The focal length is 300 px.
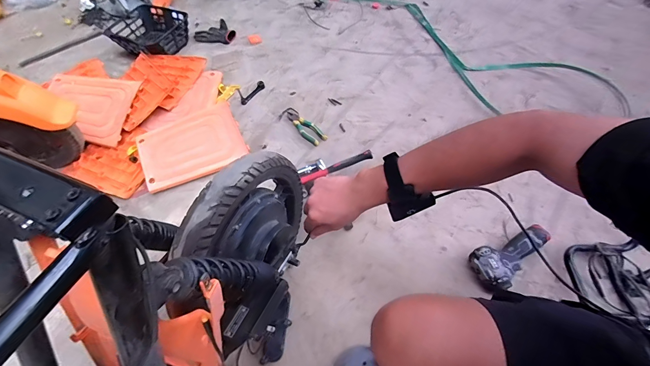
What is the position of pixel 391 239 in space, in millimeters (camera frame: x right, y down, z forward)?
(181, 153, 809)

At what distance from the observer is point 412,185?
39.7 centimetres

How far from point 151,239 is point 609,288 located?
97.1 cm

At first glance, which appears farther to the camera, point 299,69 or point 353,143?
point 299,69

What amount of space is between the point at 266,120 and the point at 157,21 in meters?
0.85

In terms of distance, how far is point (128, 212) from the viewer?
35.77 inches

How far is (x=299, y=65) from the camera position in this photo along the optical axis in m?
1.24

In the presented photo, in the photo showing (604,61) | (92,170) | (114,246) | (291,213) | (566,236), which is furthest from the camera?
(604,61)

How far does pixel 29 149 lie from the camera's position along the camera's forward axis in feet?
3.03

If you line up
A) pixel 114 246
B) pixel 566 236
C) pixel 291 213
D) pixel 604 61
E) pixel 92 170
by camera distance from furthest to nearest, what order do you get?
pixel 604 61 > pixel 92 170 > pixel 566 236 > pixel 291 213 > pixel 114 246

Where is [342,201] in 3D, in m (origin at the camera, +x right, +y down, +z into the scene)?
(0.026, 0.027, 0.448)

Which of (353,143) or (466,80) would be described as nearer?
(353,143)

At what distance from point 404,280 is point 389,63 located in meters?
0.85

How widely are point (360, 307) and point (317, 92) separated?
773 mm

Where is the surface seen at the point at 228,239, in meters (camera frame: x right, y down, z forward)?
(-0.168, 0.098, 0.519)

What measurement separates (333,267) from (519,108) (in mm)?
857

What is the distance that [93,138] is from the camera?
3.374 feet

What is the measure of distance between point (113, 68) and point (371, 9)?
120.7cm

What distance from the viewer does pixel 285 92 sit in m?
1.16

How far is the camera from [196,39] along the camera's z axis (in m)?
1.40

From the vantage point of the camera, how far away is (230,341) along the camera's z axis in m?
0.47

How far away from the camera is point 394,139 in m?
0.97

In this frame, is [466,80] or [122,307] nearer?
[122,307]
